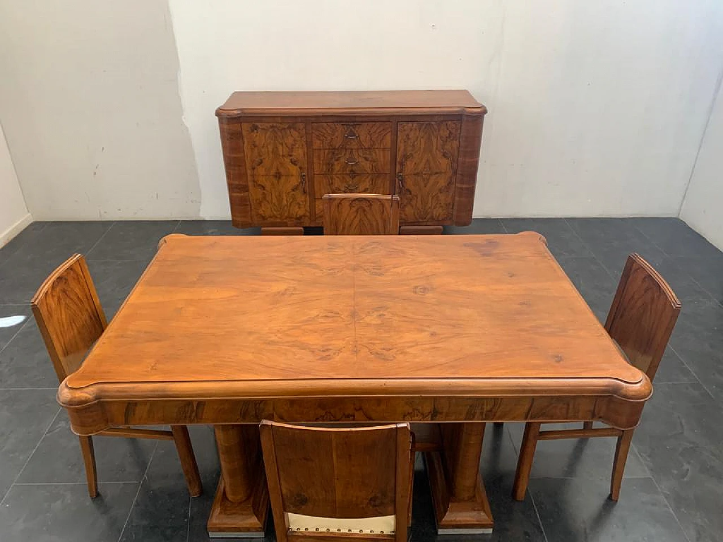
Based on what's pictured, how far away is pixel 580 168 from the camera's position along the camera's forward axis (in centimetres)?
371

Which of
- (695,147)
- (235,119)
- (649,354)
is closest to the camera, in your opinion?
(649,354)

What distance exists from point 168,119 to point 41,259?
3.95ft

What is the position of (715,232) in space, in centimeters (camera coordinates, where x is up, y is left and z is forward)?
(26, -238, 350)

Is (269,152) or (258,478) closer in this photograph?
(258,478)

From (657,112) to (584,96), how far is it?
21.1 inches

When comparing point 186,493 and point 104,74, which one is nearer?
point 186,493

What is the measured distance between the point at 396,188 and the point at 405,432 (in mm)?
2379

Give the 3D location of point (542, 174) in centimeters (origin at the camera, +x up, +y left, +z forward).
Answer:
(69, -129, 372)

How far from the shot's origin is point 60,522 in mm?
1732

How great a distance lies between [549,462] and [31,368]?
7.44 ft

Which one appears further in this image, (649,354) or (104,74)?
(104,74)

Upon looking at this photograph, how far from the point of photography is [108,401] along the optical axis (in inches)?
49.4

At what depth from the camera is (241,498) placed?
5.59 ft

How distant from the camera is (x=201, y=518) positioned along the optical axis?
1750 mm

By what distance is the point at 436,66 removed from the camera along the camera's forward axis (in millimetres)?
3377

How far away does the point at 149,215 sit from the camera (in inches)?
149

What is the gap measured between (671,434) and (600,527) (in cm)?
60

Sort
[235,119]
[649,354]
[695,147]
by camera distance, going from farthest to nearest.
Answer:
[695,147], [235,119], [649,354]

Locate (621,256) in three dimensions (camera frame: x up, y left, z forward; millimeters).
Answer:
(96, -1669, 3350)

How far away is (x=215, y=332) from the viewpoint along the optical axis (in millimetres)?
1428

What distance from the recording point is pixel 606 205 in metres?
3.85

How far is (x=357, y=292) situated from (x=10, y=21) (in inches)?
123
